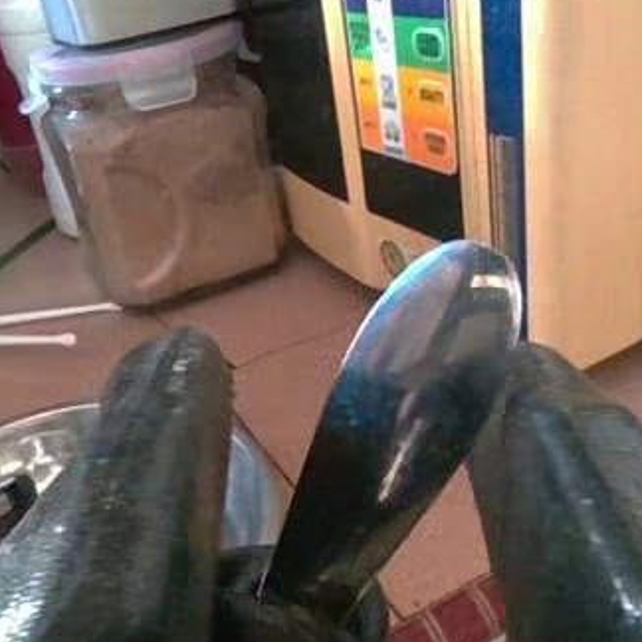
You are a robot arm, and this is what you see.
| camera depth of the spoon | 0.080 meters. |
| the spoon long side | 0.046 meters. |
| width of the spoon in scene | 0.016 meters. |
